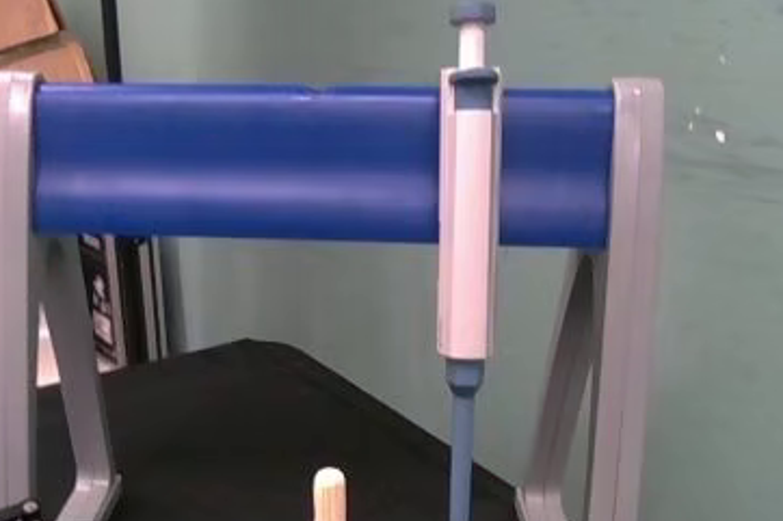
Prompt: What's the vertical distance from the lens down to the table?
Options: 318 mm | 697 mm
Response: 318 mm

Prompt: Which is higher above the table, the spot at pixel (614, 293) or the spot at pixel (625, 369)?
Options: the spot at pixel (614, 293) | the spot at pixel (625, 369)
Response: the spot at pixel (614, 293)

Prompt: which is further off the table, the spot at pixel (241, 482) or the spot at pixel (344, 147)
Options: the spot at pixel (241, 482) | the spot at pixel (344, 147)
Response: the spot at pixel (344, 147)

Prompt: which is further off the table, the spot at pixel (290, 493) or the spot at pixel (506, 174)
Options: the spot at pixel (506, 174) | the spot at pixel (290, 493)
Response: the spot at pixel (506, 174)

